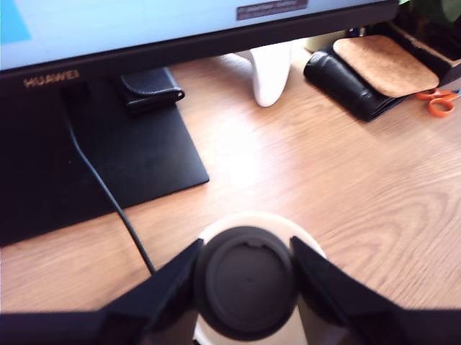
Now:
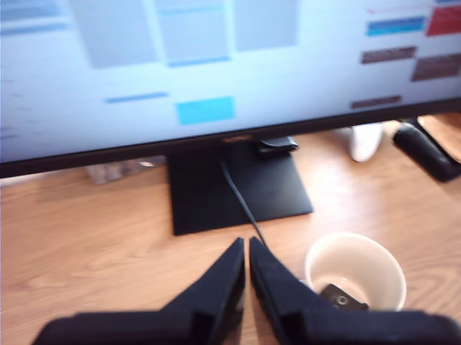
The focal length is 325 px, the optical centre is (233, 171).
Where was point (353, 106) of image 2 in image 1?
[241, 15]
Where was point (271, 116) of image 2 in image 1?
[104, 33]
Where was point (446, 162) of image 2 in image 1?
[368, 95]
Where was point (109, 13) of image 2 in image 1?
out of view
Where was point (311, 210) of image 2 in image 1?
[207, 179]
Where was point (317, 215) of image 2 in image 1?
[215, 185]
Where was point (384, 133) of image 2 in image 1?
[292, 67]
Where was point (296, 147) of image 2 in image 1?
[182, 94]
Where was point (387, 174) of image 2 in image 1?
[300, 119]
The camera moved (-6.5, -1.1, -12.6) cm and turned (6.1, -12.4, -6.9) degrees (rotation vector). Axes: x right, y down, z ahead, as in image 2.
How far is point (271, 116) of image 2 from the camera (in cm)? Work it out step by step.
Match in image 1: (104, 33)
Lens distortion: small
Without the rotation = (104, 33) rotated by (-6.1, 12.4, 6.9) degrees = (197, 69)
Shift in x = 197 - 271 = -74 px
Pixels from centre = 197 - 233 = -36 px
Depth = (focal length · move right - pixels from centre · move ahead) / shift = (325 · (-6.5) - (-36) · (-12.6)) / (-74) = (-2112.5 - 453.6) / (-74) = -2566.1 / (-74) = 34.7 cm
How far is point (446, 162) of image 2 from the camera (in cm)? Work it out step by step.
Match in image 1: (368, 95)
Lens distortion: small
Without the rotation = (368, 95) rotated by (-6.1, 12.4, 6.9) degrees = (464, 146)
Shift in x = 464 - 446 = 18 px
Pixels from centre = 464 - 233 = 231 px
Depth = (focal length · move right - pixels from centre · move ahead) / shift = (325 · (-6.5) - 231 · (-12.6)) / 18 = (-2112.5 - (-2910.6)) / 18 = 798.1 / 18 = 44.3 cm
